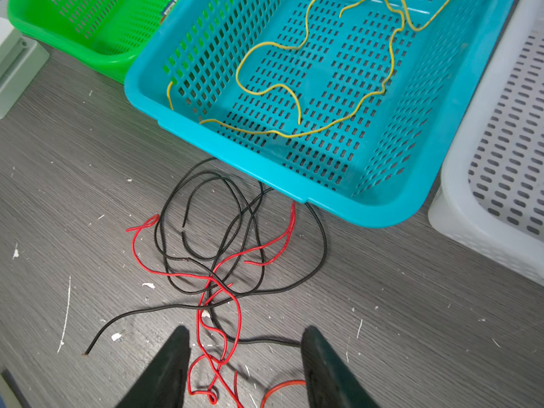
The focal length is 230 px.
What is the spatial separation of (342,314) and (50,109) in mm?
501

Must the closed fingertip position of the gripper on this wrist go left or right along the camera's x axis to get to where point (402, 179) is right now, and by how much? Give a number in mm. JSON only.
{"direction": "right", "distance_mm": 93}

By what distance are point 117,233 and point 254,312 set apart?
191 millimetres

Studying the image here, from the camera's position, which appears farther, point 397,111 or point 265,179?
point 397,111

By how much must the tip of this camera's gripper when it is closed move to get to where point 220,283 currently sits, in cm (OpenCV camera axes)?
(-4.3, 2.3, 12.9)

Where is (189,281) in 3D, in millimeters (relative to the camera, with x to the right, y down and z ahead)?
(-93, 80, 246)

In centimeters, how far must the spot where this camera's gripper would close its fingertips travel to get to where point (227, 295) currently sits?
15.5

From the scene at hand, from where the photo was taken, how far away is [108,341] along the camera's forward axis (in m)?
0.233

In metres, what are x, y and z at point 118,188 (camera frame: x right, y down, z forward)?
(-0.205, -0.019, 0.285)

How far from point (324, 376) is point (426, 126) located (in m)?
0.164

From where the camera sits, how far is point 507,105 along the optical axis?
0.884 feet

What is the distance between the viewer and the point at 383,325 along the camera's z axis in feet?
0.729

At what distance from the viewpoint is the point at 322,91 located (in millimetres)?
293

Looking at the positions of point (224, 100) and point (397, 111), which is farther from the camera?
point (224, 100)

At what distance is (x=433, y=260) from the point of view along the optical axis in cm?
23.6

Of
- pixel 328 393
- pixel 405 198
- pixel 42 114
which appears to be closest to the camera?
pixel 328 393

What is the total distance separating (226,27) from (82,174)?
0.871ft

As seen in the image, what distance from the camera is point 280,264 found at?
0.801 feet

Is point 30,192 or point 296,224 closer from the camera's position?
point 296,224

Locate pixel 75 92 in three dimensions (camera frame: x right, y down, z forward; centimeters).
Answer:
(-31.8, -16.9, 34.1)

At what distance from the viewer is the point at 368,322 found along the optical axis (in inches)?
8.81

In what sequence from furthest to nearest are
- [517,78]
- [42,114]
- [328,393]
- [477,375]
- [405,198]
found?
[42,114] > [517,78] > [477,375] > [405,198] > [328,393]

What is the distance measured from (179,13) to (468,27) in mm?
249

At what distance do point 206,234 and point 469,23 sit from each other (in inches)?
11.53

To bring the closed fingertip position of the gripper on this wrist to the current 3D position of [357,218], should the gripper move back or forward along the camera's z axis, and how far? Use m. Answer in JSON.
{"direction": "forward", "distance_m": 0.051}

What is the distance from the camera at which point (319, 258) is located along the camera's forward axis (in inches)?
9.56

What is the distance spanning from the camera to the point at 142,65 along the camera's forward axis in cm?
20.3
